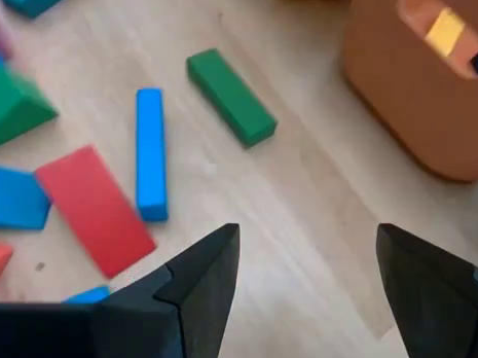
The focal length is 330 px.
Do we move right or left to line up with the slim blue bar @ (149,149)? left
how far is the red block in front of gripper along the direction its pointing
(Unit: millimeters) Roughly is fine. 55 mm
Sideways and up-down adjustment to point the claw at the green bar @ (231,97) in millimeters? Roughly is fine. left: 40 mm / up: 27 mm
